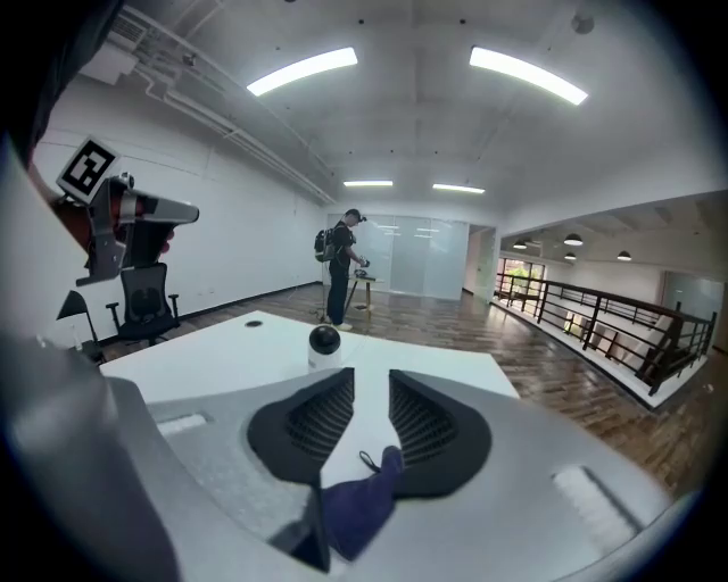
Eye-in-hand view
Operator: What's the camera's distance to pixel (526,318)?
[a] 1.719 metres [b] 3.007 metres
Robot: b
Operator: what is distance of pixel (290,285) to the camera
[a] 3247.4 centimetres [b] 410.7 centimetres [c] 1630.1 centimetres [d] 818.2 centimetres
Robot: b
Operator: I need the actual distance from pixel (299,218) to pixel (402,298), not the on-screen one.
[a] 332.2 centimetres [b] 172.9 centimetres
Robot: a
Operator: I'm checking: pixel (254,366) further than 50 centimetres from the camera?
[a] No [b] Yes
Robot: a
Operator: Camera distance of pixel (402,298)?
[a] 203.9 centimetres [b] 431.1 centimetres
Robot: b
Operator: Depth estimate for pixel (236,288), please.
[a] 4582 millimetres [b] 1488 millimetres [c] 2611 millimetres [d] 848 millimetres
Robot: c
